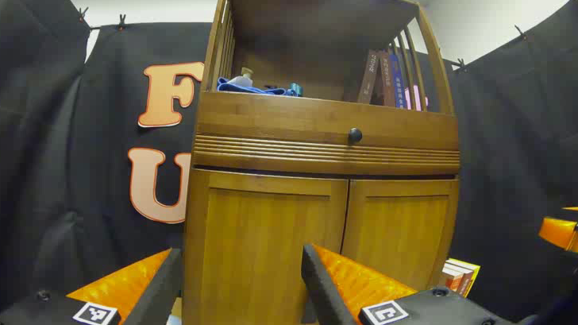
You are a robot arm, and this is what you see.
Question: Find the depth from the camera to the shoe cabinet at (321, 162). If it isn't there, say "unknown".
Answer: ~43.4 cm

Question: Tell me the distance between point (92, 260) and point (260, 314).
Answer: ~80.1 cm

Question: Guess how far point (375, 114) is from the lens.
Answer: ~45.8 cm

